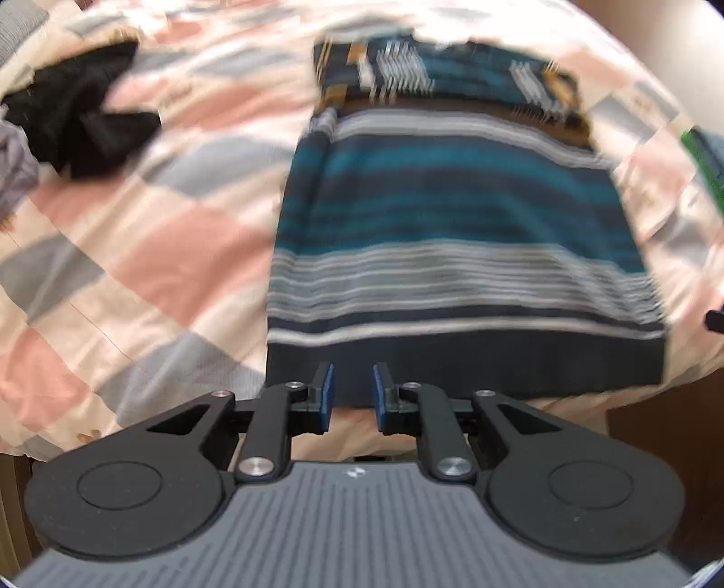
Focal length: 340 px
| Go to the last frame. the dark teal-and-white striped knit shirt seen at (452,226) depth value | 32.4 cm |
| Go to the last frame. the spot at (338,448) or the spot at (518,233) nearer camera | the spot at (338,448) |
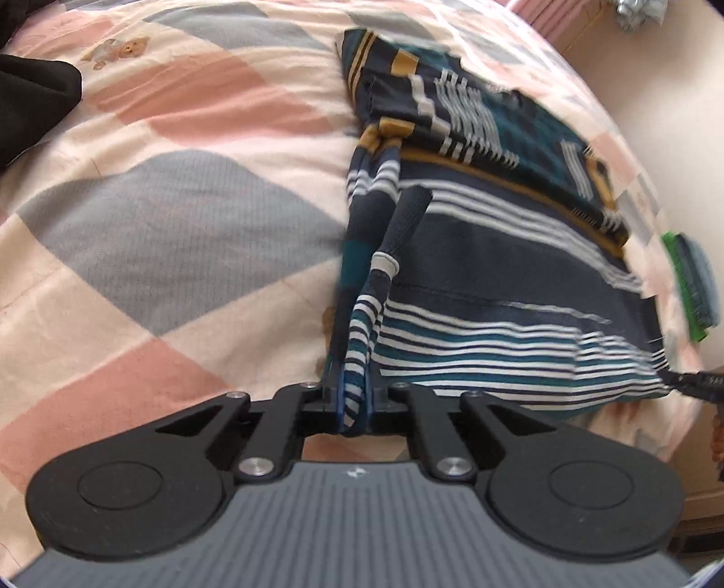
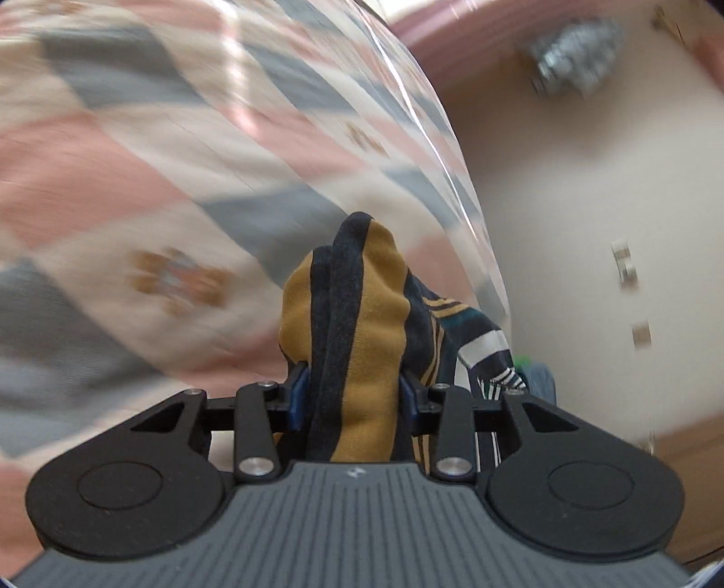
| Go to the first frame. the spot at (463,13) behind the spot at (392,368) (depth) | 33.5 cm |
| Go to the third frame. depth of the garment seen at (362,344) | 12.2 cm |
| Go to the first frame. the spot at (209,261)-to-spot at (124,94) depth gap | 14.4 cm |
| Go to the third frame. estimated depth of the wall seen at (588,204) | 134.5 cm |
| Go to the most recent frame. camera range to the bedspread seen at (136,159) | 20.3 cm |
